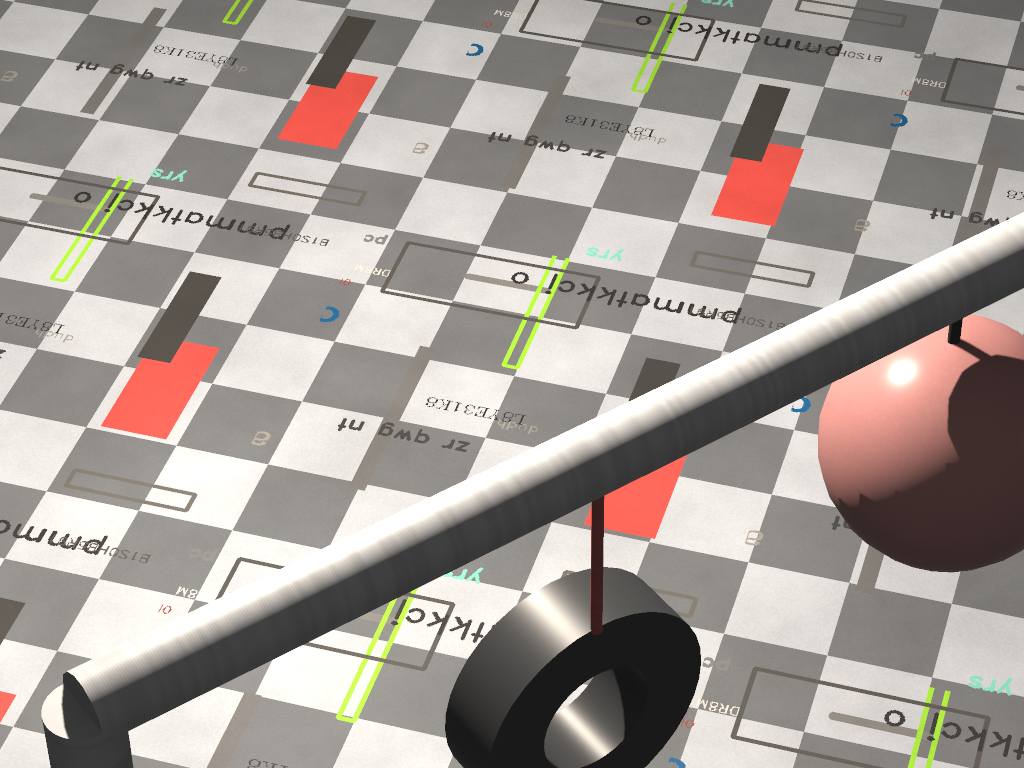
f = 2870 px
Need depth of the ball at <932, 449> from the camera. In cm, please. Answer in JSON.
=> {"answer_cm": 71}
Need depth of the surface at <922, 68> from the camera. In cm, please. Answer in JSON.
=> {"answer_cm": 117}
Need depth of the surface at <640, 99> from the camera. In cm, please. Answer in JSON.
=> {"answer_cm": 116}
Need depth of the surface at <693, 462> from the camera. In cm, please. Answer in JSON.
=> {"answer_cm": 99}
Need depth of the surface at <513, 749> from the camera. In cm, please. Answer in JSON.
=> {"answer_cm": 70}
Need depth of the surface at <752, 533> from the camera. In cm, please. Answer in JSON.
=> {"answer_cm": 97}
